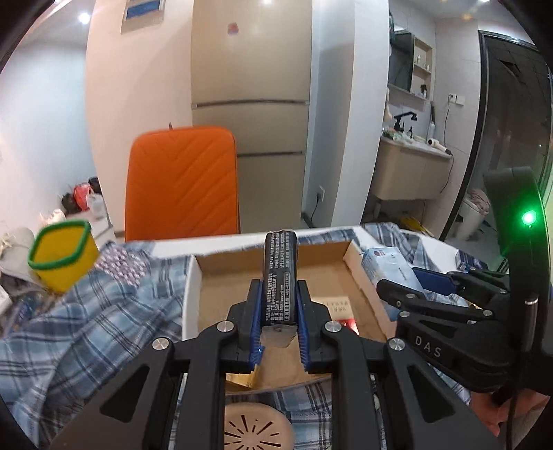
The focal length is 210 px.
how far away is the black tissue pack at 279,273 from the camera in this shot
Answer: The range from the camera to the black tissue pack at 279,273 is 11.3 cm.
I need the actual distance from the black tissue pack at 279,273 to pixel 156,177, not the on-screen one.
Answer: Between the black tissue pack at 279,273 and pixel 156,177, the distance is 53.3 cm.
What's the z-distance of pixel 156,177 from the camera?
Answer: In this image, the depth of pixel 156,177 is roughly 50.0 cm.
